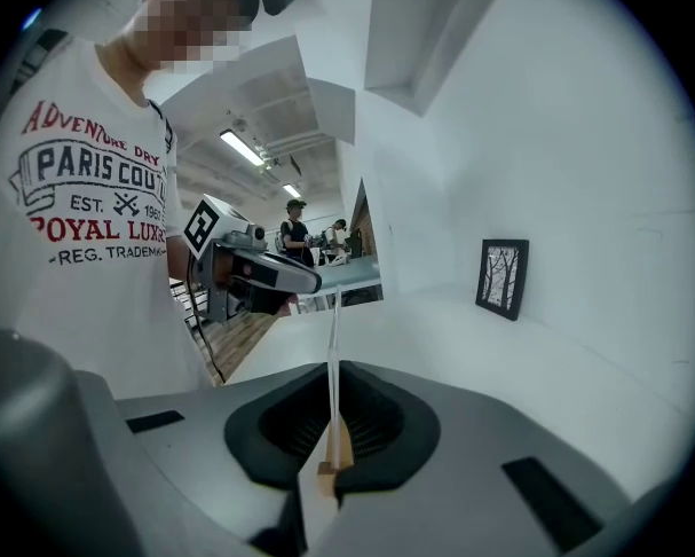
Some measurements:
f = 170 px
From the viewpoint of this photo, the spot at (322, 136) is 220.7 cm away.
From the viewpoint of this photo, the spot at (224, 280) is 19.1 cm away.
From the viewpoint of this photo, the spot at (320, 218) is 439.5 cm away.
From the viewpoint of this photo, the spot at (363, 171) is 73.1 cm away.
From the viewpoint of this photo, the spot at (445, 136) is 36.4 cm away.
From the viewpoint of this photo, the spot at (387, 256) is 62.4 cm away.
